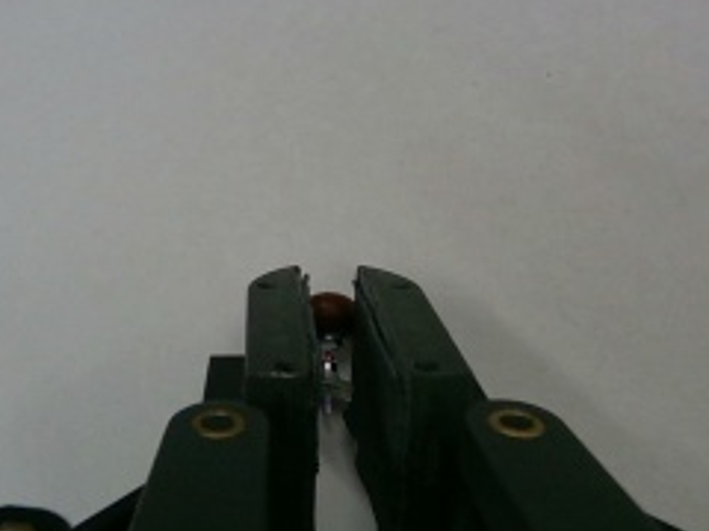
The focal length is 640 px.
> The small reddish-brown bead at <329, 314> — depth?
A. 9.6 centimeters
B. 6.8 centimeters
A.
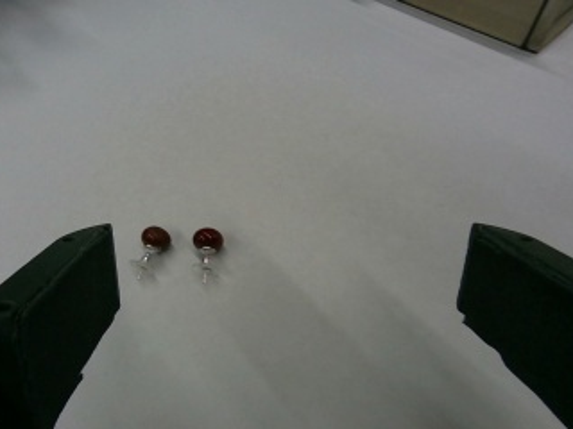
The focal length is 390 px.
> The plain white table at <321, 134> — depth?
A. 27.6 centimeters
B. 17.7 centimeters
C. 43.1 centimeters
B.
